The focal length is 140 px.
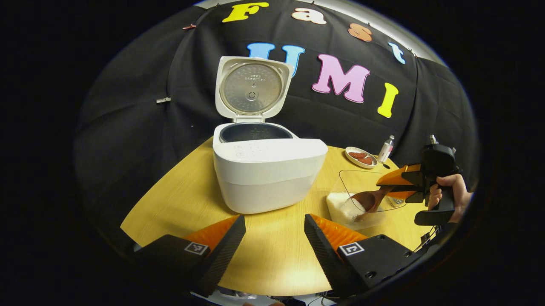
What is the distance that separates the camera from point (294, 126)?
0.78m

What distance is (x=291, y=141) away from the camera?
0.25 metres

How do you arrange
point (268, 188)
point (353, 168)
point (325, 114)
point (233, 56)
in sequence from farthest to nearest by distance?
point (325, 114)
point (353, 168)
point (233, 56)
point (268, 188)

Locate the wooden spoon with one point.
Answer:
[370,199]

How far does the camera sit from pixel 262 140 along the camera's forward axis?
0.24 m

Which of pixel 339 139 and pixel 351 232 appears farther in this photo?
pixel 339 139

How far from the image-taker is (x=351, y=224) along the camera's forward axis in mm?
245

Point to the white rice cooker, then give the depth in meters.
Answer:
[264,174], 0.216 meters

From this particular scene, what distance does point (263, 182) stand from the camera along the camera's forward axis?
226mm

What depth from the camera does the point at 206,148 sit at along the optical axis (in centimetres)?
56.2

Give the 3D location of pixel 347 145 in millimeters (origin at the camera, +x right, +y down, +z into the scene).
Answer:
(478, -81, 789)

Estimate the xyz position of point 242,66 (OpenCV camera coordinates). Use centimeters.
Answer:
(-9.1, -29.7, 31.1)

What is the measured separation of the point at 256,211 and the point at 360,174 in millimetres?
311

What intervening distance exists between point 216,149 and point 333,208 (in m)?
0.31

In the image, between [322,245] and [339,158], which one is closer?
[322,245]

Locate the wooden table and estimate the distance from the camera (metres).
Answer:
(272, 255), 0.209 metres

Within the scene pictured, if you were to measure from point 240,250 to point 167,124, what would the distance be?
0.89m

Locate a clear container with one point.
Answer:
(365, 178)

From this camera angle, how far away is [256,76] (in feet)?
1.14

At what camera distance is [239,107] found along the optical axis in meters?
0.41

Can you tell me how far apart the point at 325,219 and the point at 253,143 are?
0.559ft
